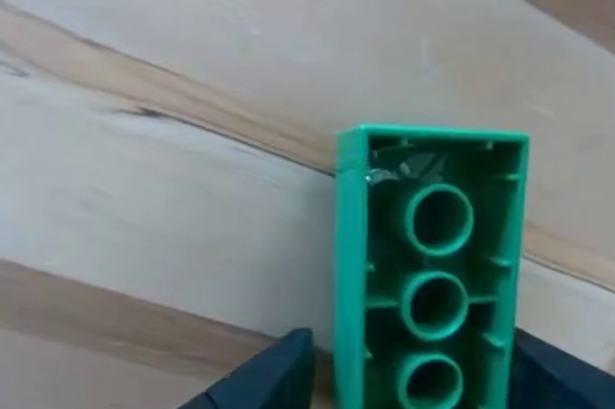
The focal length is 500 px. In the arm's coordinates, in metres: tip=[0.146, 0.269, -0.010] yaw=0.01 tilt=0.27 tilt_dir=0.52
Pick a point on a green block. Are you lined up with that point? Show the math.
Green block: pixel (433, 317)
Going straight down, the gripper lands at: (410, 347)
Error right in the image ≈ 0.001 m
Error up in the image ≈ 0.011 m
Image right, in the arm's axes = (cos(yaw), sin(yaw)) = (cos(0.01), sin(0.01)) = (1.000, 0.010)
Image up, in the arm's axes = (-sin(yaw), cos(yaw)) = (-0.010, 1.000)
Move = error right × image right + error up × image up = 0.001 × (1.000, 0.010) + 0.011 × (-0.010, 1.000) = (0.001, 0.011) m
New position = tip + move = (0.146, 0.269) + (0.001, 0.011) = (0.147, 0.280) m
Length of the move = √(0.001² + 0.011²) = 0.011 m
Lined up (within 0.02 m)? 0.011 < 0.02, so yes
